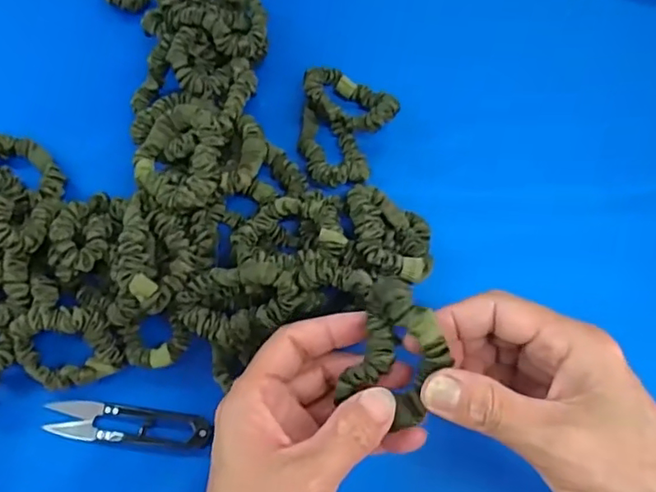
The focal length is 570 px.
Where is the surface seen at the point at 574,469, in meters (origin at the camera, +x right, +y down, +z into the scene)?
(0.098, 0.089, 0.227)

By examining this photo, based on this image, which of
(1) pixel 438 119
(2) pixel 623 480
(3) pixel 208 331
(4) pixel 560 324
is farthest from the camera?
(1) pixel 438 119

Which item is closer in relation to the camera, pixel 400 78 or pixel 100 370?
pixel 100 370

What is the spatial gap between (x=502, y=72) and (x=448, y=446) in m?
0.376

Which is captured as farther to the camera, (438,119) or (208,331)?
(438,119)

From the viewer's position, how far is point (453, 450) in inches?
14.21

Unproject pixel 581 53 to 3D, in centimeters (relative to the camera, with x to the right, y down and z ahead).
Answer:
(23.5, -17.9, 53.0)

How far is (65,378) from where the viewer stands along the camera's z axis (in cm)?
34.9

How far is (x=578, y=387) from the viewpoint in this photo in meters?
0.242

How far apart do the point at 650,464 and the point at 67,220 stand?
1.071 ft

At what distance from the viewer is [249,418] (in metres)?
0.259

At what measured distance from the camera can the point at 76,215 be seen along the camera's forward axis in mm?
351

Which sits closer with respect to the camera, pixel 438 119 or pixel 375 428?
pixel 375 428

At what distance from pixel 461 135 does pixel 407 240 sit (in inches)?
9.52

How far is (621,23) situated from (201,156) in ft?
1.325

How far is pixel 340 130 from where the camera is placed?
16.22 inches

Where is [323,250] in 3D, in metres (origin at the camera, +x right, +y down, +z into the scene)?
(-0.003, 0.003, 0.352)

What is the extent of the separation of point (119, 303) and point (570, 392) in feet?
0.822

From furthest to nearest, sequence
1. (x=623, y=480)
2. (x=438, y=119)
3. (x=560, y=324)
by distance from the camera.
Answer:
(x=438, y=119) → (x=560, y=324) → (x=623, y=480)

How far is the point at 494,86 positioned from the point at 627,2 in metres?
0.130

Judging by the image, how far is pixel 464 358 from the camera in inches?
11.21

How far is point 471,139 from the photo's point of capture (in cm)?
57.0

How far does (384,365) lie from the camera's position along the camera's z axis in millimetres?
272
